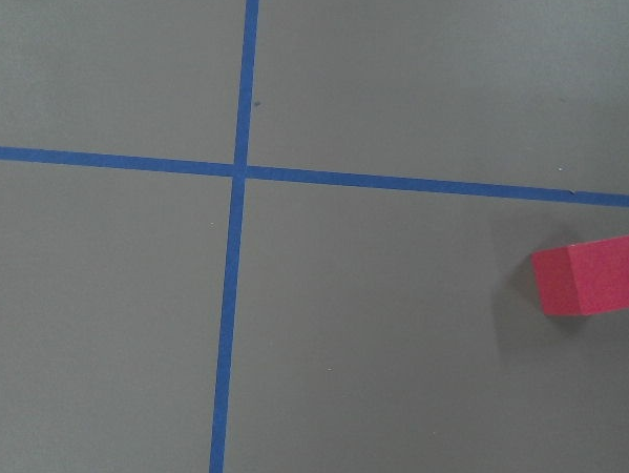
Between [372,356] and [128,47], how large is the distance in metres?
0.307

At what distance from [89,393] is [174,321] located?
3.15 inches

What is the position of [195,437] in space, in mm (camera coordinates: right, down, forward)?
(-87, 148, 357)

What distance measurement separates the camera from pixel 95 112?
1.237ft

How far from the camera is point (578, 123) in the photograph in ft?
1.324

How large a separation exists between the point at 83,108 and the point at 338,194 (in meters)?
0.209

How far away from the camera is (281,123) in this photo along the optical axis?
386mm

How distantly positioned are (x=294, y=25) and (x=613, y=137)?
0.278 meters

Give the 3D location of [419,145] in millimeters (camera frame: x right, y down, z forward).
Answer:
(84, -73, 392)

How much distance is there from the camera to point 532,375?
380mm

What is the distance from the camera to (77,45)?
15.02 inches

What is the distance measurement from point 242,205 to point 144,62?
13.7cm

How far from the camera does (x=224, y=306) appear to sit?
36.9cm

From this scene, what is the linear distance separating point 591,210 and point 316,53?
10.09 inches

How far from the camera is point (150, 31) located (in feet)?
1.269

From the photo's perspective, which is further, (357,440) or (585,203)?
(585,203)

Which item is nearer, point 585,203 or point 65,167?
point 65,167

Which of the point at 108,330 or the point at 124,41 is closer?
the point at 108,330

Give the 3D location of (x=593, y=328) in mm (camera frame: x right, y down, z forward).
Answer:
(221, 73, 387)

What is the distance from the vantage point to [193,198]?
1.232 ft

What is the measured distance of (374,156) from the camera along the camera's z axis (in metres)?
0.389
